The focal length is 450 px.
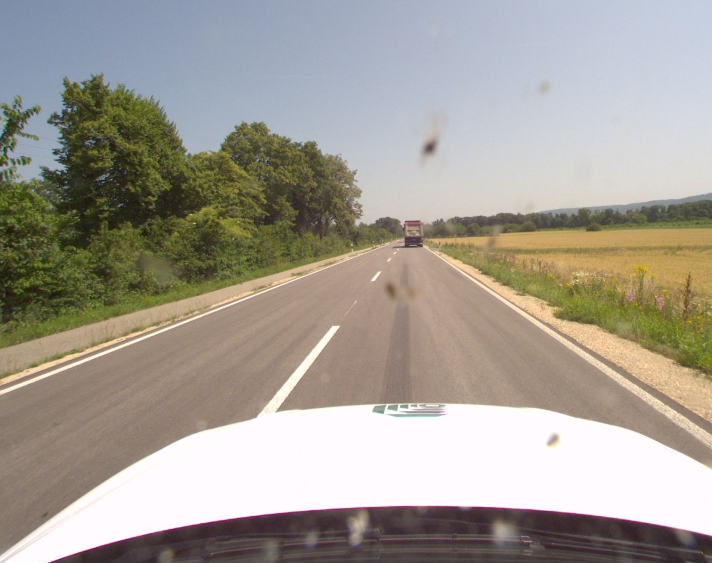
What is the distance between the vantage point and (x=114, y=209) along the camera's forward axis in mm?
22451

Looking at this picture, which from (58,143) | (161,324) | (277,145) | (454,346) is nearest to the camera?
(454,346)

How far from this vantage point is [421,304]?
32.9 ft

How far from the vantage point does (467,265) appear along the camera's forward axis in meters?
23.1

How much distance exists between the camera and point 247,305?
11.7 meters

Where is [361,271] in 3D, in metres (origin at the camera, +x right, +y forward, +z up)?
(0.34, 20.85, 0.50)

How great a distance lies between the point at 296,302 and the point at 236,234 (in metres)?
12.8

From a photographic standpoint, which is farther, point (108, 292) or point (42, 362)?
point (108, 292)

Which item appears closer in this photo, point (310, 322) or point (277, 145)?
point (310, 322)

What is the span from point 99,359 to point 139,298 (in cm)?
928

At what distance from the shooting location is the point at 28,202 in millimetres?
12692

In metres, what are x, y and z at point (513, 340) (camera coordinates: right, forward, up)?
(2.30, 6.41, -0.84)

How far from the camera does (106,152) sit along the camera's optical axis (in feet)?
70.7

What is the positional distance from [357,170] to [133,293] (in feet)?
209

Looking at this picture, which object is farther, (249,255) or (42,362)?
(249,255)

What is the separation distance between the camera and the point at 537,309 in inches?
353

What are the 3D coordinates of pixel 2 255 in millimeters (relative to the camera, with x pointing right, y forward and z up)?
(-7969, 11150, 642)

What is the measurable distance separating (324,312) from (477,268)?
44.8 feet

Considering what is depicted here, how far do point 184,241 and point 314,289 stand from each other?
325 inches

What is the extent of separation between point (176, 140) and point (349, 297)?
65.6ft

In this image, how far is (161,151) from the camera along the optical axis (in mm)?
25399

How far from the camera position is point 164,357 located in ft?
22.0

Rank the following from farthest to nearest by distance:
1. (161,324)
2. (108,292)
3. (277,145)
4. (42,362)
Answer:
(277,145) → (108,292) → (161,324) → (42,362)
